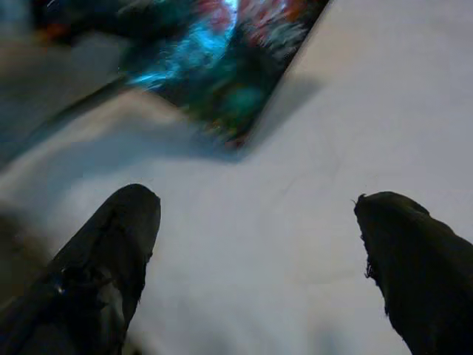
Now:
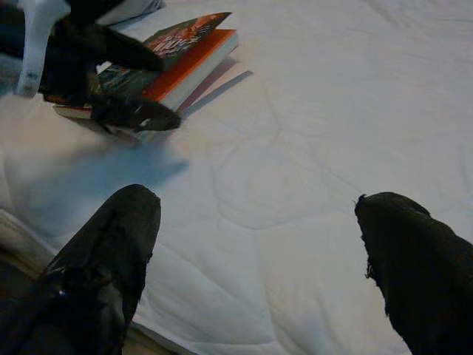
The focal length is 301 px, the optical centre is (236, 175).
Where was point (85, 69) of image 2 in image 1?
moved
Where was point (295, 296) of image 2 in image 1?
out of view
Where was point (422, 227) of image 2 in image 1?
on the gripper
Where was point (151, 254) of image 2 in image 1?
on the gripper
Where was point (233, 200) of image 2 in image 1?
[289, 253]
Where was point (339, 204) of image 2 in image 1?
hidden
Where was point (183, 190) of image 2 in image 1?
[235, 237]
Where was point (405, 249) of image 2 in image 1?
on the gripper
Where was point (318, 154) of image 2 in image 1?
hidden
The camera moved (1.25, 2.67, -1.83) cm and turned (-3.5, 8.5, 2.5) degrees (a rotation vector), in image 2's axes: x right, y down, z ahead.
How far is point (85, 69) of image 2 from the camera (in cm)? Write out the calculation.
Match in image 1: it moved, so can't triangulate
Depth: about 23.6 cm
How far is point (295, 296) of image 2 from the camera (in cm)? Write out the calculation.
Match in image 1: out of view, so can't triangulate
Depth: about 25.2 cm
